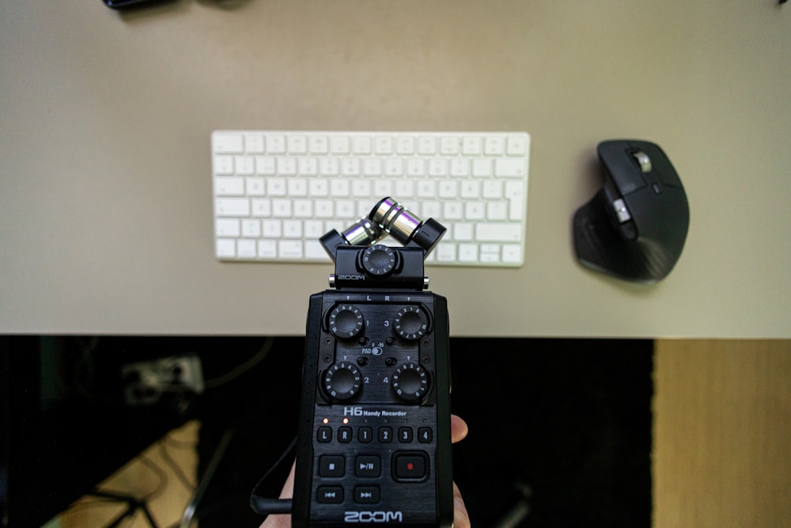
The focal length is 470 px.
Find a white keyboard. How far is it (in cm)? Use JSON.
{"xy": [353, 183], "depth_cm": 42.2}
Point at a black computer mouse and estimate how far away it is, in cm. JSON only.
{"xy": [633, 214], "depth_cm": 38.9}
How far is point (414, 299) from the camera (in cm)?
32.2
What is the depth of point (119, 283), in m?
0.436
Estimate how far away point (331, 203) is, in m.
0.425
